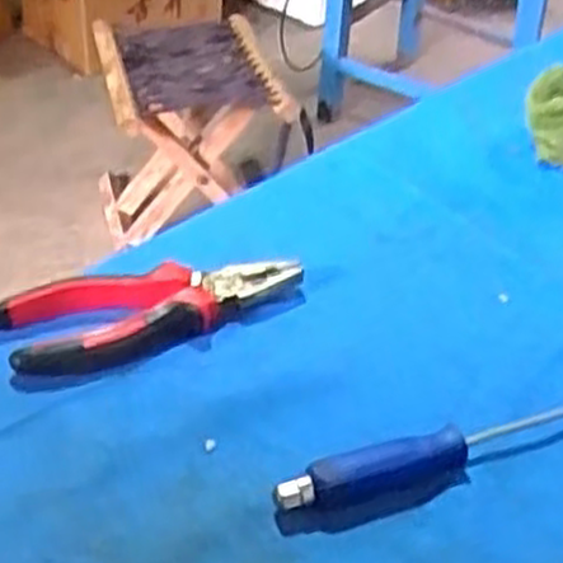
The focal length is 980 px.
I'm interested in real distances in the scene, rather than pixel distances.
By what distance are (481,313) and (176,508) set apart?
0.689 ft

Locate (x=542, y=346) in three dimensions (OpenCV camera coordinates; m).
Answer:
(0.139, 0.035, 0.517)

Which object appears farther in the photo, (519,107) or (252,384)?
(519,107)

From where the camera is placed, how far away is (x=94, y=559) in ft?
1.31

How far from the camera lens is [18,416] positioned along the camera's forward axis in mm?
459

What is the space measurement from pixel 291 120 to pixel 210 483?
3.517ft

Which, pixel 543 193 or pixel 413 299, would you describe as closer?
pixel 413 299

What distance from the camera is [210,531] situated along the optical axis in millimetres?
409

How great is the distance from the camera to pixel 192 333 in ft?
1.65

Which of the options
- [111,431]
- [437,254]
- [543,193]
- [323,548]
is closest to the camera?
[323,548]

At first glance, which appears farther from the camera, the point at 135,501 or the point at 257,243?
the point at 257,243

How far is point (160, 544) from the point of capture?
1.327ft

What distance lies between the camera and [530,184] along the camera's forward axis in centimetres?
65.1

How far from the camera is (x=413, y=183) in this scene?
2.086ft

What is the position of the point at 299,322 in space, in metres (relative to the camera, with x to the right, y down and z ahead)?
(0.010, 0.022, 0.522)

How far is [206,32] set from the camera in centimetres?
157.5

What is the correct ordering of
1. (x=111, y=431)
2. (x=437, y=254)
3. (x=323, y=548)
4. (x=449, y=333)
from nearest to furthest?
1. (x=323, y=548)
2. (x=111, y=431)
3. (x=449, y=333)
4. (x=437, y=254)

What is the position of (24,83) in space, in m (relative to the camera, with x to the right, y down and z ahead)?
(-0.527, -0.406, 2.036)

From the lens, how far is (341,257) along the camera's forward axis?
0.57 m

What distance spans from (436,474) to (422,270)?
0.16m

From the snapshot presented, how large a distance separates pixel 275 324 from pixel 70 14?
1.78m

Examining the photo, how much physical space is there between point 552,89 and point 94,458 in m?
0.43

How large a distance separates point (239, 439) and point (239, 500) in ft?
0.12
